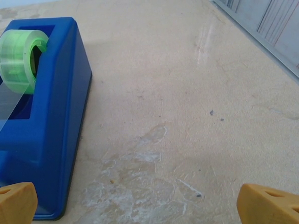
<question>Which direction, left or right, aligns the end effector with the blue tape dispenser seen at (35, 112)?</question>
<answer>Left.</answer>
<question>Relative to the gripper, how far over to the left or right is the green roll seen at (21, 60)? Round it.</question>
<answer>Left 7 cm.</answer>
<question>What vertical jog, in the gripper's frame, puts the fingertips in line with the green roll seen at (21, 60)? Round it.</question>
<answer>Up 5 cm.</answer>
